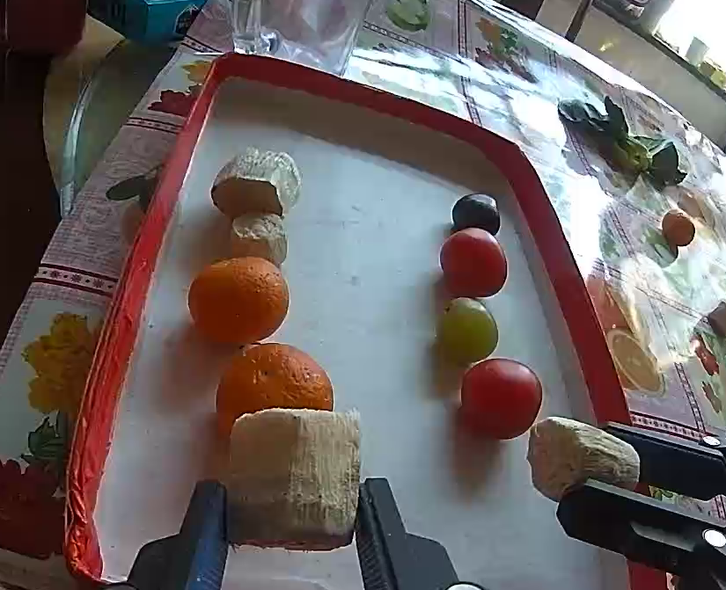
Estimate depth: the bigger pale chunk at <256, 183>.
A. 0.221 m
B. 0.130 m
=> A
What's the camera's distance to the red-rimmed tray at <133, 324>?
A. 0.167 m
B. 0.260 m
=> A
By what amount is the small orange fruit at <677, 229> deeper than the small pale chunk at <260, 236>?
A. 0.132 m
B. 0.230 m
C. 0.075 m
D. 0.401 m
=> B
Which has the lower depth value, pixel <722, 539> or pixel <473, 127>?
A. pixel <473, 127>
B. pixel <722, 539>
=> B
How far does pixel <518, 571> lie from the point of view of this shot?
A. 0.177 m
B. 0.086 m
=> A
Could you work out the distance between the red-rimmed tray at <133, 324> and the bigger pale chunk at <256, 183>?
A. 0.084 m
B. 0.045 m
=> A
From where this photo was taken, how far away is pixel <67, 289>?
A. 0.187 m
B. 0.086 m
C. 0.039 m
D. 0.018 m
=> A
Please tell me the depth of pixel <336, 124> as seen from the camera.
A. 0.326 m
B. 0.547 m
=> A
